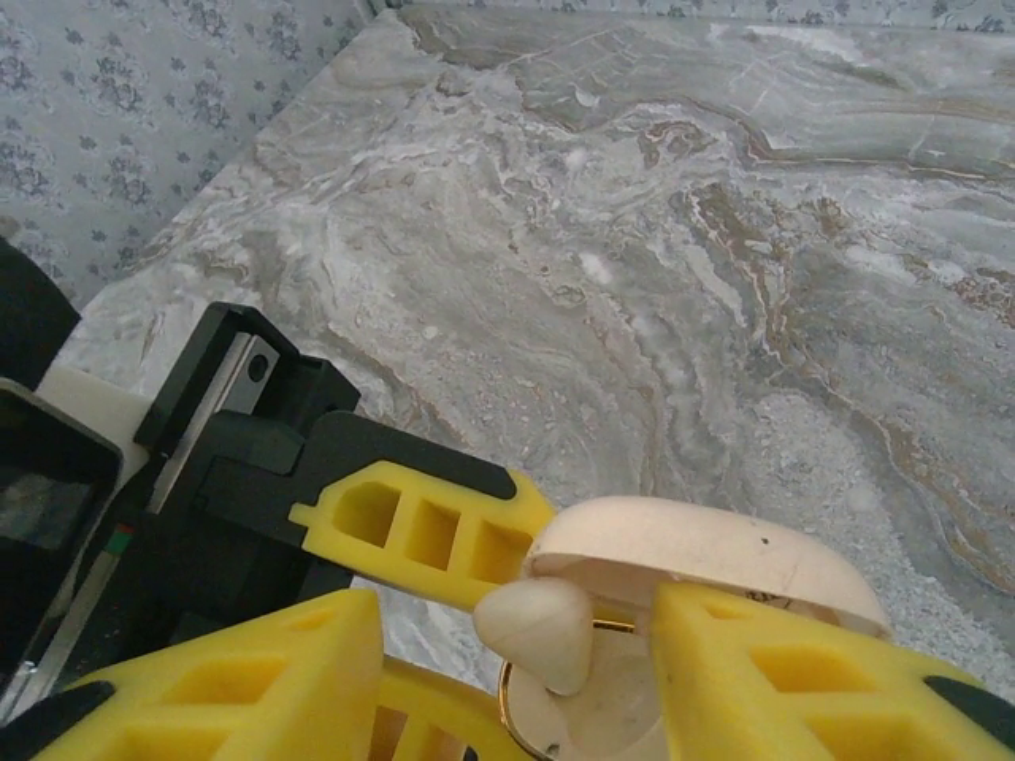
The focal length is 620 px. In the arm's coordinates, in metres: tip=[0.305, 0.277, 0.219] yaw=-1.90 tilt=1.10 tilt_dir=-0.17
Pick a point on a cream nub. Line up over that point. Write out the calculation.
Cream nub: pixel (540, 622)
Spot straight below the gripper: (516, 615)
Gap right in the image ≈ 0.005 m
Gap up in the image ≈ -0.002 m
Image right, in the arm's axes = (cos(yaw), sin(yaw)) = (cos(-1.90), sin(-1.90)) = (-0.323, -0.946)
Image up, in the arm's axes = (-sin(yaw), cos(yaw)) = (0.946, -0.323)
Move = gap right × image right + gap up × image up = 0.005 × (-0.323, -0.946) + (-0.002) × (0.946, -0.323) = (-0.004, -0.004) m
New position = tip + move = (0.305, 0.277) + (-0.004, -0.004) = (0.301, 0.273) m
Length of the move = √((-0.004)² + (-0.004)²) = 0.006 m
Already lined up (within 0.02 m)? 0.006 < 0.02, so yes
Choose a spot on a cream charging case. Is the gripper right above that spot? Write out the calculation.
Cream charging case: pixel (714, 547)
Spot straight below the gripper: (516, 615)
Gap right in the image ≈ 0.031 m
Gap up in the image ≈ 0.005 m
Image right, in the arm's axes = (cos(yaw), sin(yaw)) = (cos(-1.90), sin(-1.90)) = (-0.323, -0.946)
Image up, in the arm's axes = (-sin(yaw), cos(yaw)) = (0.946, -0.323)
Move = gap right × image right + gap up × image up = 0.031 × (-0.323, -0.946) + 0.005 × (0.946, -0.323) = (-0.005, -0.031) m
New position = tip + move = (0.305, 0.277) + (-0.005, -0.031) = (0.300, 0.246) m
Length of the move = √((-0.005)² + (-0.031)²) = 0.031 m
Lined up (within 0.02 m)? 0.031 ≥ 0.02, so no
